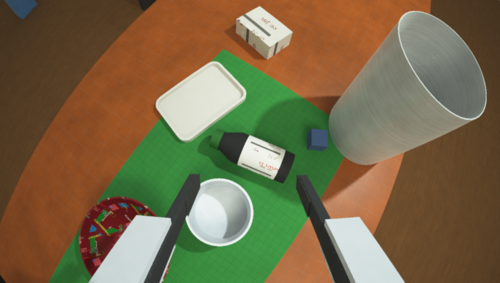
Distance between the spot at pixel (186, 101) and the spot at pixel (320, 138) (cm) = 22
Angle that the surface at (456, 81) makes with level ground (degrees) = 90
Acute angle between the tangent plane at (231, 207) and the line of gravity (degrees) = 90
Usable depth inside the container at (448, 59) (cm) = 22
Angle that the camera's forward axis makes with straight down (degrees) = 17
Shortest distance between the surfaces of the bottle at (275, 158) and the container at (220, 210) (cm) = 3
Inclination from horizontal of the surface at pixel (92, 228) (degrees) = 59
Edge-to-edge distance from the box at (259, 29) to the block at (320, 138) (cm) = 15
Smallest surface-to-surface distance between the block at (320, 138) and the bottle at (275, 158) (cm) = 3
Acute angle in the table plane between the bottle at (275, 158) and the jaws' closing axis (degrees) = 22
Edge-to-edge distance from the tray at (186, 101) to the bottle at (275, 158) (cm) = 2
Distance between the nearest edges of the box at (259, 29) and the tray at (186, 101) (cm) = 7
